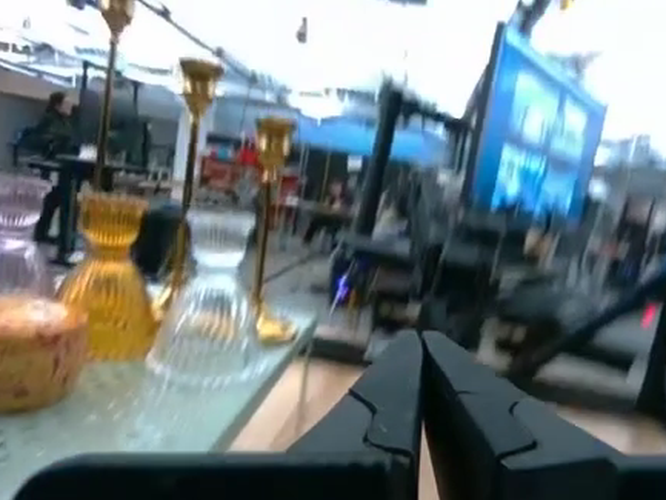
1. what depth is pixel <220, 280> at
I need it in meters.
0.336 m
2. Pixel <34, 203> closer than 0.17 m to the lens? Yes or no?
No
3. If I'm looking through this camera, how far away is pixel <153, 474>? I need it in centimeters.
3.6 cm
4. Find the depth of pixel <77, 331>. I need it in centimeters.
27.0 cm
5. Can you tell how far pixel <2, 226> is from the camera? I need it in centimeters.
34.7 cm
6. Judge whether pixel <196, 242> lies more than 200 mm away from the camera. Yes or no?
Yes
